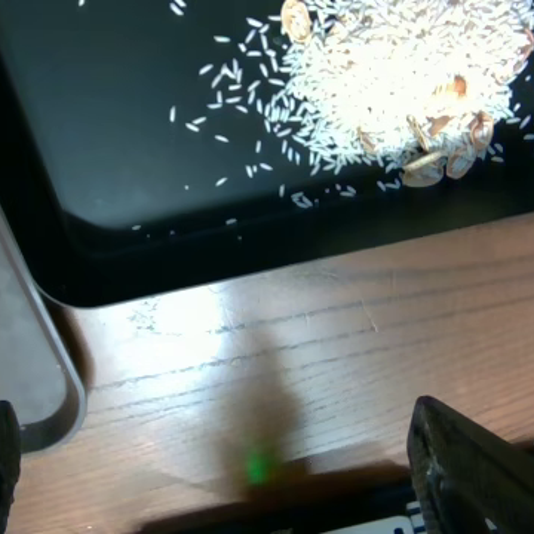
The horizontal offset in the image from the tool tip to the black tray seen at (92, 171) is 5.7 centimetres left.
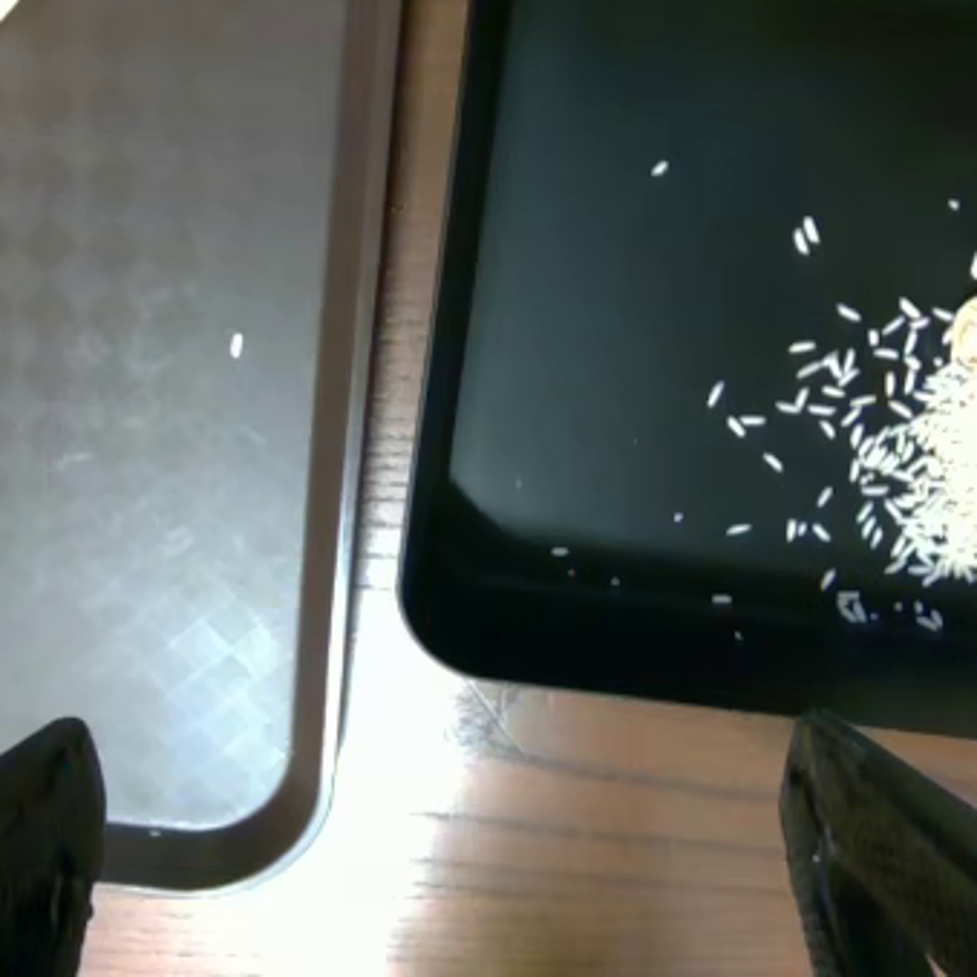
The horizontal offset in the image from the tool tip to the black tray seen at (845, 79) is 10.2 centimetres right.
